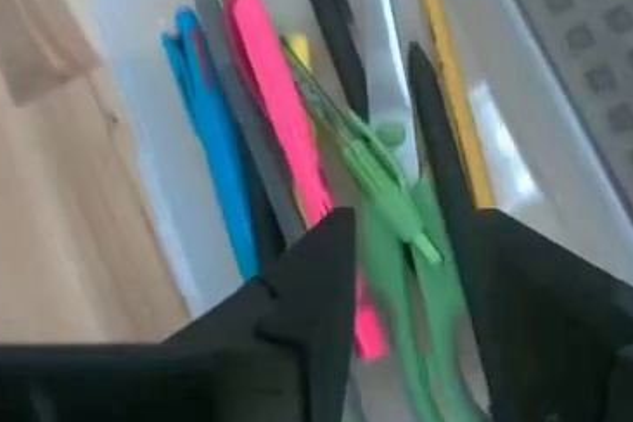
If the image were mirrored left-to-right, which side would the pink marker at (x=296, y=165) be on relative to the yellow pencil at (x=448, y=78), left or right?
Right.
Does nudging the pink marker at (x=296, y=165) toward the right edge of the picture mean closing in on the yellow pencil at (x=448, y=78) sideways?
Yes.
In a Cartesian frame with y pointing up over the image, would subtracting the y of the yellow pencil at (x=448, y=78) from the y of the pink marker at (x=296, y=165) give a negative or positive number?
Negative.
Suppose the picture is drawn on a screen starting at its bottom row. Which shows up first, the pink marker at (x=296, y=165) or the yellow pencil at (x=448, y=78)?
The pink marker.
